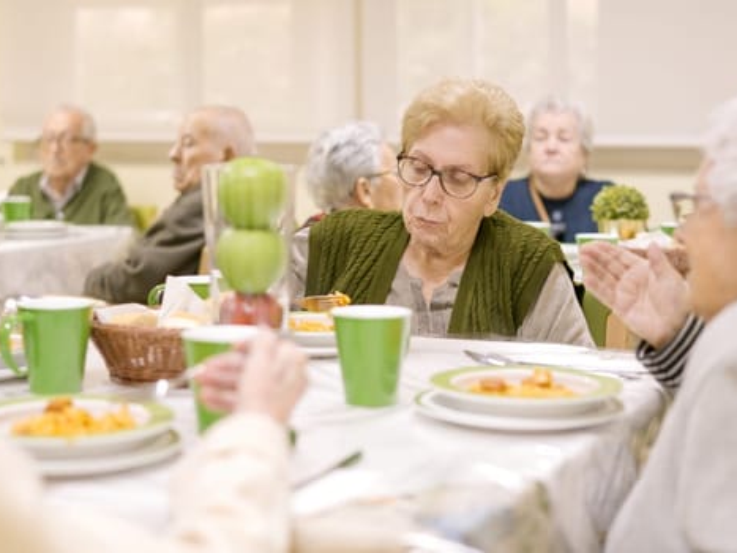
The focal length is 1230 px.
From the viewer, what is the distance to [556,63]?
227 inches

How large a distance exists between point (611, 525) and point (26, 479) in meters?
0.87

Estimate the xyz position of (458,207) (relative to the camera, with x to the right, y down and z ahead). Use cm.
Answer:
(18, -13, 241)

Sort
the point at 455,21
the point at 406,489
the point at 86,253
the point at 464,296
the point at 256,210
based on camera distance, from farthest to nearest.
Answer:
the point at 455,21
the point at 86,253
the point at 464,296
the point at 256,210
the point at 406,489

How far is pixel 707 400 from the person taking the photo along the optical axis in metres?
1.33

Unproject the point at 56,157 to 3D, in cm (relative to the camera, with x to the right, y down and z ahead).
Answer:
(-163, -62, 635)

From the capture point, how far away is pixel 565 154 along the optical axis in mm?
5231

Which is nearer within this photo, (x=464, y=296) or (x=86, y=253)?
(x=464, y=296)

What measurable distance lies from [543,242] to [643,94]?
133 inches

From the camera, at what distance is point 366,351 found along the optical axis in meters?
1.58

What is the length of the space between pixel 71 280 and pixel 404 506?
3.67 meters

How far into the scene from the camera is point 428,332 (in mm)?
2450

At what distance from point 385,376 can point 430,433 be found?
14cm

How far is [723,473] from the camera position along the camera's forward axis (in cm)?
131

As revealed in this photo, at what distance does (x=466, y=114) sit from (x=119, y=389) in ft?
3.39

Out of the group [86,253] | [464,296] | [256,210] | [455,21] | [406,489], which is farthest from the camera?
[455,21]

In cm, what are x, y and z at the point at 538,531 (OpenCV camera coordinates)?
(18, 27, 130)

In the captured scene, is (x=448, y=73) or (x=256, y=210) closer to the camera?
(x=256, y=210)

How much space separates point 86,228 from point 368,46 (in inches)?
66.8

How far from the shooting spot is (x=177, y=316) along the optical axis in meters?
1.72

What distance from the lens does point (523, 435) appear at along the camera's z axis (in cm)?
147

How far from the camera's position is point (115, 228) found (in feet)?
17.8

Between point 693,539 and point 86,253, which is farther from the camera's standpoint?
point 86,253
